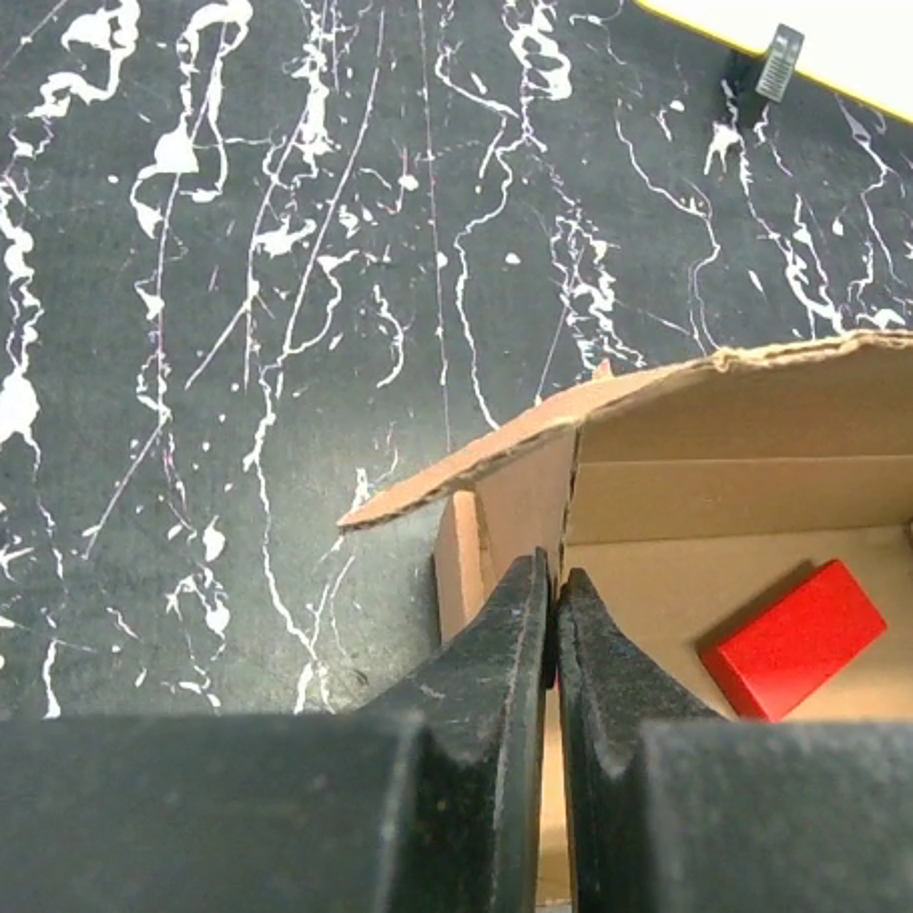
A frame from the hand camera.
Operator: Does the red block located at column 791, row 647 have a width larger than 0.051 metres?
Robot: No
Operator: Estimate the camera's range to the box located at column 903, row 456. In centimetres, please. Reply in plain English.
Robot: In this image, the depth of the box located at column 903, row 456 is roughly 22.9 centimetres.
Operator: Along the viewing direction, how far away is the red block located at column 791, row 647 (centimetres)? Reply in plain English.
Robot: From the lens, the red block located at column 791, row 647 is about 25.2 centimetres away.
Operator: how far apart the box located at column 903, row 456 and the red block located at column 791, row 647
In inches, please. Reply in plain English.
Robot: The box located at column 903, row 456 and the red block located at column 791, row 647 sit about 2.7 inches from each other.
